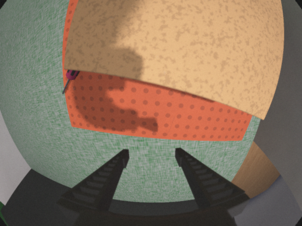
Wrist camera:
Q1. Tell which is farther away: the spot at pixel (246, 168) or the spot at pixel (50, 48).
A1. spot at pixel (246, 168)

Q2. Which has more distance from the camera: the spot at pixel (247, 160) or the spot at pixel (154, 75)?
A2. spot at pixel (247, 160)

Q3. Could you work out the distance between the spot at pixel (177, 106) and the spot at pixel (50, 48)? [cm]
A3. 24.9

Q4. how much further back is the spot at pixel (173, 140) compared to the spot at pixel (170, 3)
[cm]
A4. 14.0

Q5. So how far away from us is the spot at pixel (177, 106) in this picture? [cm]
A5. 16.1

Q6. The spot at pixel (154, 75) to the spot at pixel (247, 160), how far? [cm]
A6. 210.9

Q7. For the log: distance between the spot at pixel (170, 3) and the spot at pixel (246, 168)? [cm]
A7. 238.9

